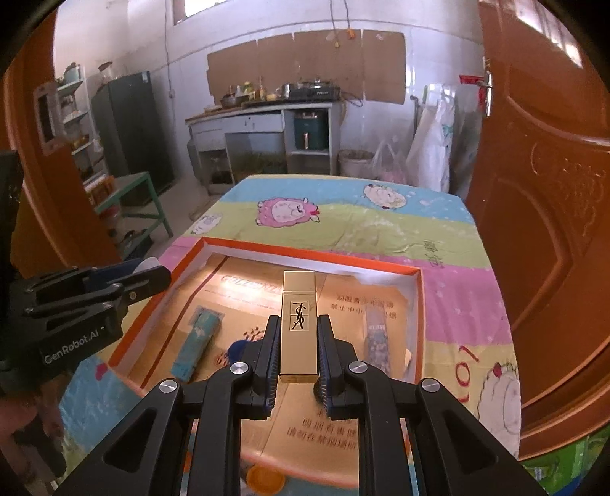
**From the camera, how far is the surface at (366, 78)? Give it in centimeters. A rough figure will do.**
139cm

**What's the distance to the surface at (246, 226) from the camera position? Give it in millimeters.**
396mm

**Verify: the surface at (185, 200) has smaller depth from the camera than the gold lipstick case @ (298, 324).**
No

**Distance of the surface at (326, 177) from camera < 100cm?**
Yes

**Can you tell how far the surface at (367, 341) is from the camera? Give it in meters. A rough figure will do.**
0.20m

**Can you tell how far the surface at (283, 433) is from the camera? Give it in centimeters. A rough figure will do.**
16cm

